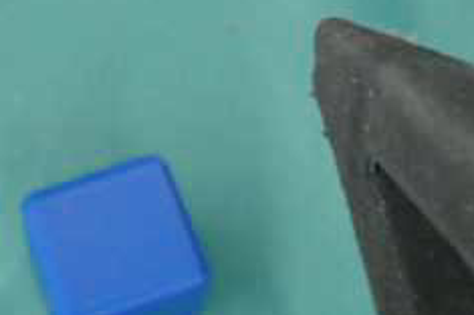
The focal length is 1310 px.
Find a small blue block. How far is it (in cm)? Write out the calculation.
Location: (120, 259)
Edges: (41, 283), (192, 232)
Apparent size = √((192 − 41)² + (283 − 232)²) = 159 px
True size ≈ 4.2 cm
Distance = focal length × true size ÷ apparent size = 1310 × 4.2 ÷ 159 = 34.6 cm
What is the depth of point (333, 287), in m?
0.389
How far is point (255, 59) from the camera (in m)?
0.420
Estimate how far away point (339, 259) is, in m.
0.393
